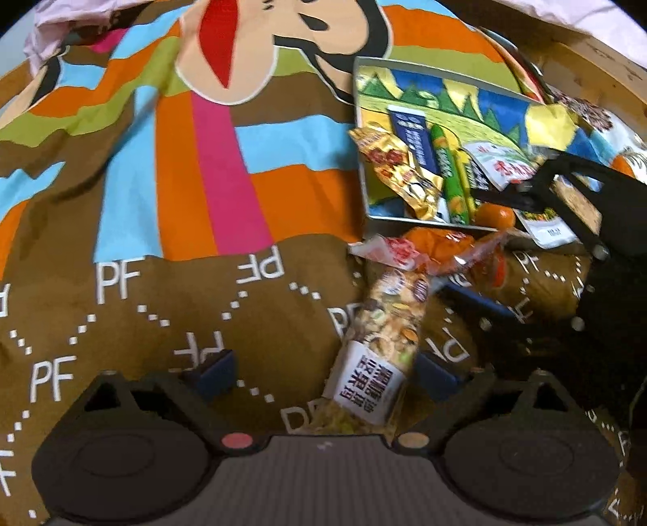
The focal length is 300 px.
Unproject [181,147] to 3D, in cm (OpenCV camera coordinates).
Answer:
(-12.8, -11.7, 22.4)

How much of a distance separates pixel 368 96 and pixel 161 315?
329 mm

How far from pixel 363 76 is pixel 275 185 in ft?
0.722

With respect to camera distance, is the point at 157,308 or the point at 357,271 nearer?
the point at 157,308

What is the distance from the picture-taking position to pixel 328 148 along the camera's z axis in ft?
0.871

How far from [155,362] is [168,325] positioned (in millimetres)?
23

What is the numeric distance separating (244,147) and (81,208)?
0.499 feet

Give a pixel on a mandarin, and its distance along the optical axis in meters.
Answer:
[494, 214], 0.216 meters

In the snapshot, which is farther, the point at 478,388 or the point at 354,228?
the point at 354,228

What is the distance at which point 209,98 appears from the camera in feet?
0.814

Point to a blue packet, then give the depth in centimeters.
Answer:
(412, 137), 28.0 centimeters

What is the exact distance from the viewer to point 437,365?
0.386 ft

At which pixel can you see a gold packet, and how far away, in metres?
(399,170), 0.231 metres

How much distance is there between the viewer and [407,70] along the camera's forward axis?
31.0 centimetres

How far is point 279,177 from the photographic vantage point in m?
0.239

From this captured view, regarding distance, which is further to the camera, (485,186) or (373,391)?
(485,186)

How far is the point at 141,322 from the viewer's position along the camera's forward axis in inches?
5.70

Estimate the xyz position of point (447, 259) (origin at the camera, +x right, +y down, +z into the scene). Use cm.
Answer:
(7.9, -1.4, 18.4)

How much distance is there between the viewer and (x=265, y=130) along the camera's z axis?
256 millimetres

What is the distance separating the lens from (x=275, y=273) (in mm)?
199
